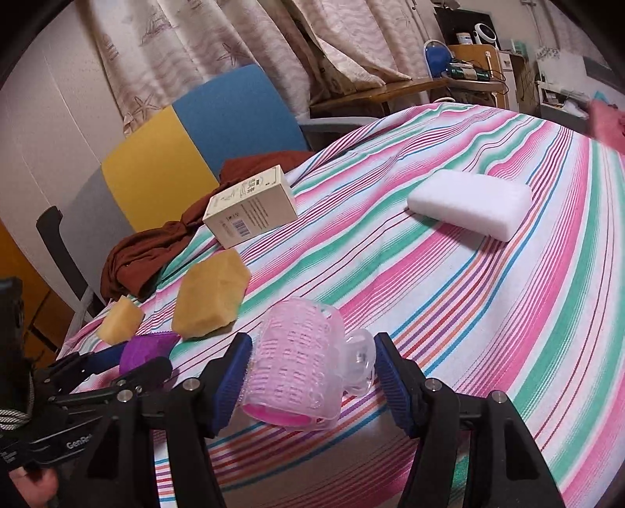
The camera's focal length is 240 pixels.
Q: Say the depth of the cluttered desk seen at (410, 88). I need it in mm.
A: 666 millimeters or so.
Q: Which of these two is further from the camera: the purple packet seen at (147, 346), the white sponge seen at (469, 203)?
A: The purple packet sits farther back.
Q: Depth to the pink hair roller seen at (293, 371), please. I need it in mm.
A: The depth is 97 millimeters.
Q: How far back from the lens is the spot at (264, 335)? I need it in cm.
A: Its depth is about 11 centimeters.
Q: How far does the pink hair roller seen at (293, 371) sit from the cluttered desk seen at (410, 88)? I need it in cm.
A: Roughly 103 centimeters in a straight line.
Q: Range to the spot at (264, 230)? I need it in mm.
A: Maybe 266 millimeters.
